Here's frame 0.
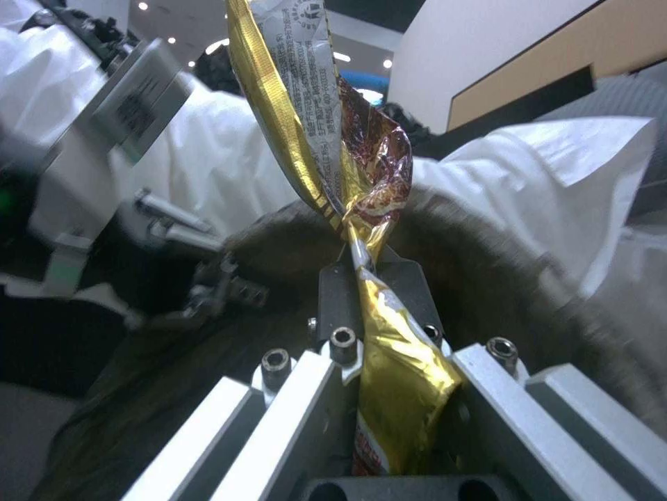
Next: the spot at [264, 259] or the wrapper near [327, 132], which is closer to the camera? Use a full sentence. For the spot at [264, 259] versus the wrapper near [327, 132], closer to the camera is the wrapper near [327, 132].
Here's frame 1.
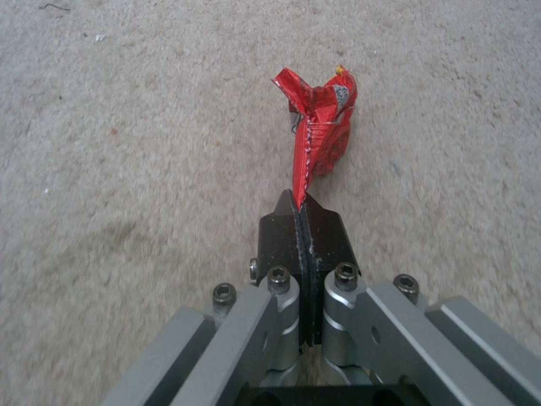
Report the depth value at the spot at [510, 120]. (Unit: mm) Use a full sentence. The distance from the camera to the spot at [510, 120] comes out to 159 mm.
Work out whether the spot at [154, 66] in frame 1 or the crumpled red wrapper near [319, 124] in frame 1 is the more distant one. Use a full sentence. Between the crumpled red wrapper near [319, 124] in frame 1 and the spot at [154, 66] in frame 1, the one that lies farther from the camera is the spot at [154, 66] in frame 1.
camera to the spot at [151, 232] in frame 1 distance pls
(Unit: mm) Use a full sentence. Seen from the camera, the spot at [151, 232] in frame 1 lies at a depth of 131 mm.
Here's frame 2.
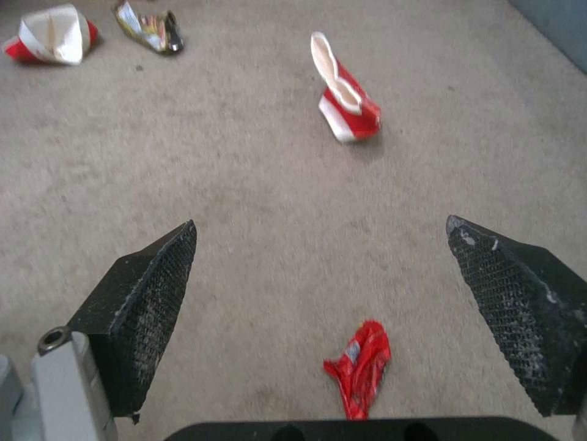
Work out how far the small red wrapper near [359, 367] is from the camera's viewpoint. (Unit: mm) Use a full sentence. The estimated depth of the small red wrapper near [359, 367] from the camera is 250 mm.
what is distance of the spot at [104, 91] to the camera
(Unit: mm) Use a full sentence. The spot at [104, 91] is at a depth of 494 mm.
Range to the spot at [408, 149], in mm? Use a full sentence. Measured from the camera, the spot at [408, 149] is 423 mm away.
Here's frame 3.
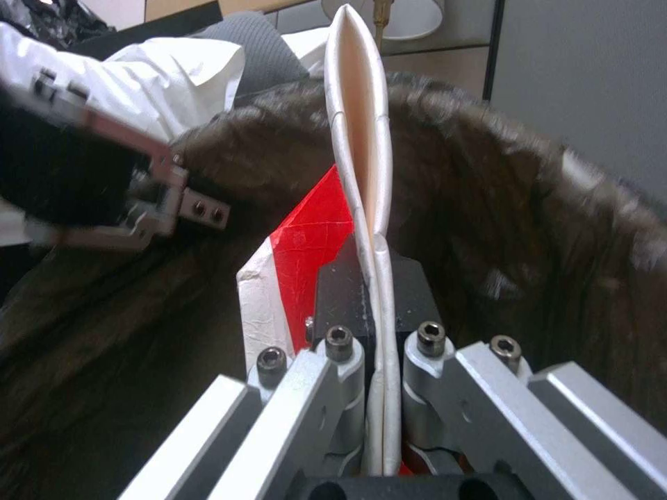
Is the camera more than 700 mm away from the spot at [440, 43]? yep
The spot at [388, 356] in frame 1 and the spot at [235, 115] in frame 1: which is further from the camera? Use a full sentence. Given the spot at [388, 356] in frame 1 and the spot at [235, 115] in frame 1, the farther one from the lens is the spot at [235, 115] in frame 1.
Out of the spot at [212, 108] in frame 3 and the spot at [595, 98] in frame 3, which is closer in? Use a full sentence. Looking at the spot at [212, 108] in frame 3 and the spot at [595, 98] in frame 3, the camera sits closer to the spot at [212, 108] in frame 3.
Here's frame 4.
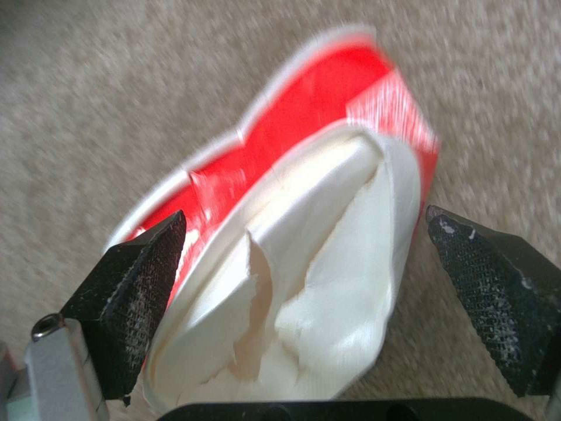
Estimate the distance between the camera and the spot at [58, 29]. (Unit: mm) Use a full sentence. Measured from the camera, the spot at [58, 29] is 250 mm away.
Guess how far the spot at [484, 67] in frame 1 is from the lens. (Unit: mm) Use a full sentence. The spot at [484, 67] in frame 1 appears at a camera distance of 178 mm.
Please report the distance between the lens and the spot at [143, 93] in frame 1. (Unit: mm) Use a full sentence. From where the picture was taken, the spot at [143, 93] in frame 1 is about 169 mm away.
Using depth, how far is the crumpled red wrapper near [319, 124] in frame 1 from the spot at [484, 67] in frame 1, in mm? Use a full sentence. Between the crumpled red wrapper near [319, 124] in frame 1 and the spot at [484, 67] in frame 1, the distance is 136 mm.
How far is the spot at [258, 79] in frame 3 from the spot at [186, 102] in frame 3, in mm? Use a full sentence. The vector from the spot at [258, 79] in frame 3 to the spot at [186, 102] in frame 3 has a length of 241 mm.
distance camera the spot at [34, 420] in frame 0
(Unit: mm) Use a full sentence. Along the camera's viewing axis, the spot at [34, 420] in frame 0 is 418 mm out.
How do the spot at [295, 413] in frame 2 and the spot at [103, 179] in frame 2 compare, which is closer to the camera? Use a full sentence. When the spot at [295, 413] in frame 2 and the spot at [103, 179] in frame 2 are compared by distance to the camera, the closer is the spot at [295, 413] in frame 2.
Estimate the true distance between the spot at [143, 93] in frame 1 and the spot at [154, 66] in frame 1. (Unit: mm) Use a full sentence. Going straight from the spot at [143, 93] in frame 1 to the spot at [154, 66] in frame 1 covers 19 mm.
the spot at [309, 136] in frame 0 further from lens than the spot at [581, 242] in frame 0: nope
